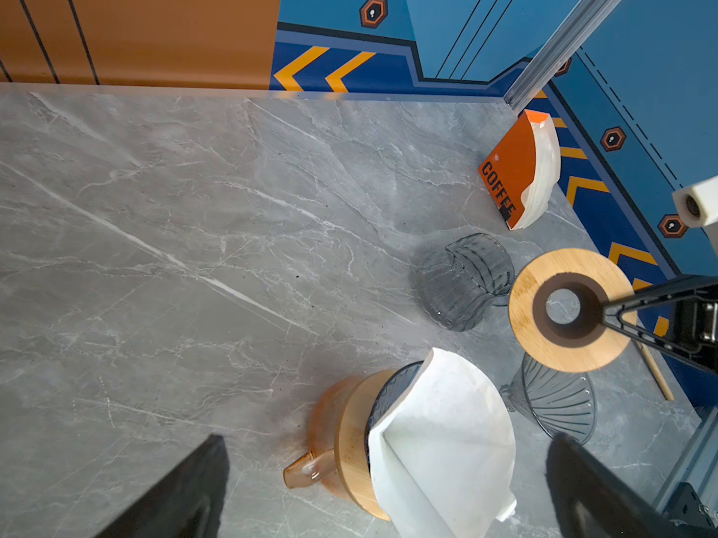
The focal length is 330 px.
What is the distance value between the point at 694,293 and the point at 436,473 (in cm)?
22.8

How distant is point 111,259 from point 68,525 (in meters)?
0.196

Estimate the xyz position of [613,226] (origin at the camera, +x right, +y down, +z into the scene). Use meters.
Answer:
(0.551, -0.085, 0.658)

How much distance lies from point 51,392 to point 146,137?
0.833 feet

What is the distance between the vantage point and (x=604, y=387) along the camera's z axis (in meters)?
0.491

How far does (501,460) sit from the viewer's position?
0.209m

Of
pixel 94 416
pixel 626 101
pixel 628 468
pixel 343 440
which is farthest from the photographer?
pixel 626 101

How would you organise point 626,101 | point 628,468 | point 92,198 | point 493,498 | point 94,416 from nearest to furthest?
point 493,498, point 94,416, point 92,198, point 628,468, point 626,101

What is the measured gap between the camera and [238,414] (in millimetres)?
318

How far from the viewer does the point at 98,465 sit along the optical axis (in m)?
0.275

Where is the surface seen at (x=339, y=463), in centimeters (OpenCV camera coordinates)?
(-1.2, 12.8, 23.6)

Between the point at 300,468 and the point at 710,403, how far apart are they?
2.623ft

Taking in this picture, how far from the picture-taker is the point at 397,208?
19.12 inches

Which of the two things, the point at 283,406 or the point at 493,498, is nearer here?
the point at 493,498

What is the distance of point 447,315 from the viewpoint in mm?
411

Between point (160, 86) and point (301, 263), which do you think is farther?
point (160, 86)

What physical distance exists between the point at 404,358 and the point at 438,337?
0.059 m

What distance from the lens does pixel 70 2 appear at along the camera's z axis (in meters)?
0.350

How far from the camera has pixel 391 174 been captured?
1.670 ft

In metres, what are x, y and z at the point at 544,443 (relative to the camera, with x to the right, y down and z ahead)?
(0.248, 0.216, 0.418)

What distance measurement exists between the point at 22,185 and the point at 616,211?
0.912 metres

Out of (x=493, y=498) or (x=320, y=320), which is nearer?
(x=493, y=498)

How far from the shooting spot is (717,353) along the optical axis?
21.7 centimetres
